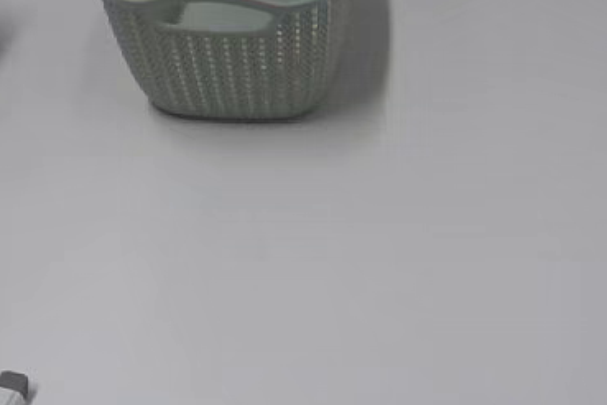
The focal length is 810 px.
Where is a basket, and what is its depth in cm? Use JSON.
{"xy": [231, 61], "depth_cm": 48.4}
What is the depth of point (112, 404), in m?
0.402
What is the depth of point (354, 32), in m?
0.594
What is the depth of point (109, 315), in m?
0.437
